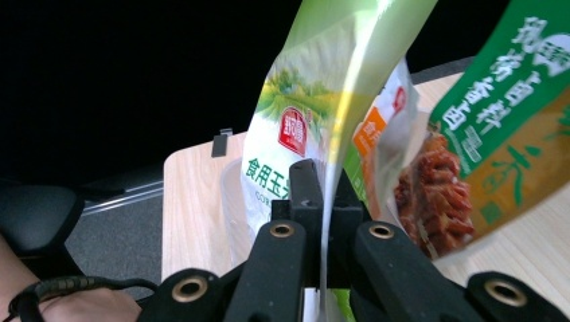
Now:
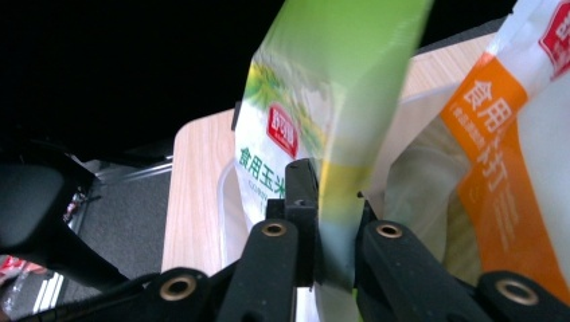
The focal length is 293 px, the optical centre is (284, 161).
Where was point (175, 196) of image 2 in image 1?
[168, 209]
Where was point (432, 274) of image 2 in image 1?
on the gripper
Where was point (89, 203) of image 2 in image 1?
hidden
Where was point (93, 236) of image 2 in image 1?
hidden
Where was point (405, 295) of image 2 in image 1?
on the gripper
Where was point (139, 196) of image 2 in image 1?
[95, 230]
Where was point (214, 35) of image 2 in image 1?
[183, 78]
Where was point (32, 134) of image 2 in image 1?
out of view
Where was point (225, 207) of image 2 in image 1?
[224, 201]
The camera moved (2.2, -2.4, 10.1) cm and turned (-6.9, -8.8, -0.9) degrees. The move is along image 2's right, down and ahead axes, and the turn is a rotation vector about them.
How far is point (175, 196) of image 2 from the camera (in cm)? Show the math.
Same point in image 1: (168, 209)
Lens distortion: small
Corrected for the turn = (168, 209) rotated by (6.9, 8.8, 0.9) degrees = (218, 170)
Parallax in x = 218 - 175 = 43 px
Pixels from centre = 218 - 284 = -66 px
Depth = (focal length × move right - pixels from centre × move ahead) / parallax = (293 × 2.2 - (-66) × 10.1) / 43 = (644.6 - (-666.6)) / 43 = 1311.2 / 43 = 30.5 cm
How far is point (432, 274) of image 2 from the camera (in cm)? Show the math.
Same point in image 1: it moves with the camera, so can't triangulate
Depth by eye ≈ 5.5 cm
